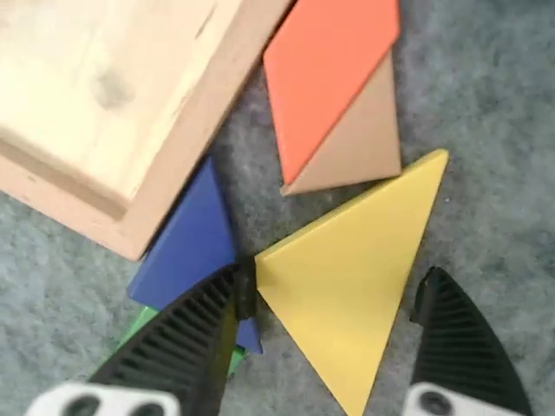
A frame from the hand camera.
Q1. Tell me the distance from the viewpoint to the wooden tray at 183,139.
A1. Roughly 107 millimetres from the viewpoint.

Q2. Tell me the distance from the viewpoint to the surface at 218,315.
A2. Roughly 98 millimetres from the viewpoint.

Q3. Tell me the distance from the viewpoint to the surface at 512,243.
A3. Roughly 126 millimetres from the viewpoint.

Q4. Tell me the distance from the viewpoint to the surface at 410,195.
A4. Roughly 115 millimetres from the viewpoint.

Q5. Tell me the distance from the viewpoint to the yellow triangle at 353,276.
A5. Roughly 122 millimetres from the viewpoint.

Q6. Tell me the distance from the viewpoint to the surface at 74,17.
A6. Roughly 105 millimetres from the viewpoint.

